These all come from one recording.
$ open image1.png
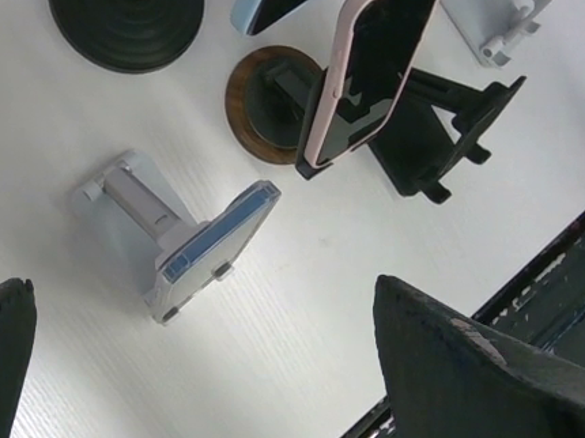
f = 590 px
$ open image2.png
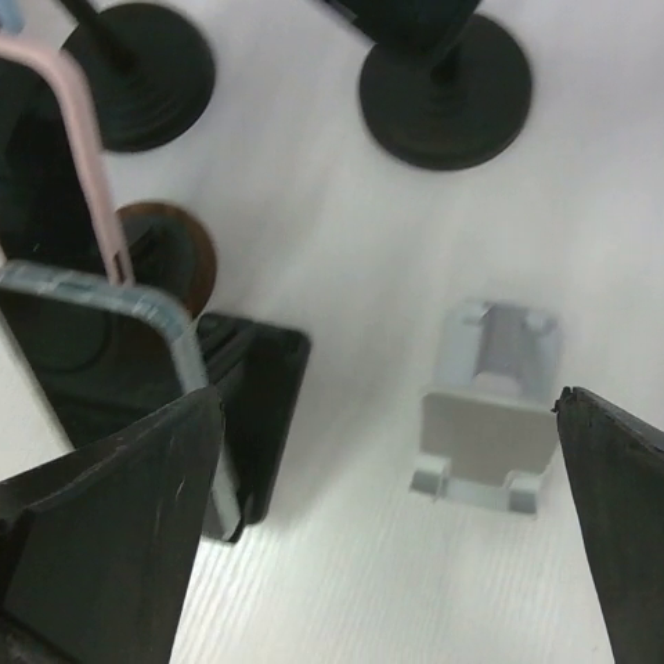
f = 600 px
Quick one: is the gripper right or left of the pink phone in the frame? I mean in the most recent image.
right
